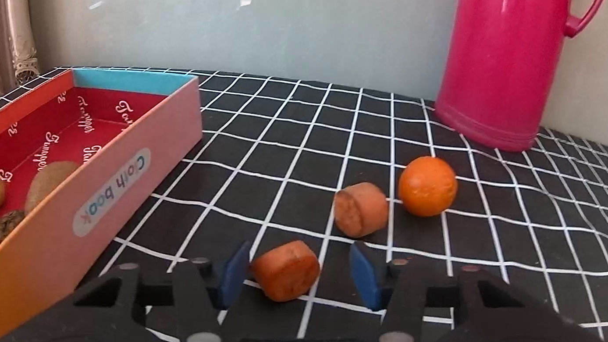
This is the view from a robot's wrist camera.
I need the width of the orange carrot chunk at (285, 270). Give it in m. -> 0.029
For the cardboard box at (103, 197) and the tall pink thermos jug at (515, 18), whose distance to the camera is larger? -> tall pink thermos jug
What distance separates the orange carrot chunk at (285, 270) from the tangerine at (428, 192)? Give it in m. -> 0.105
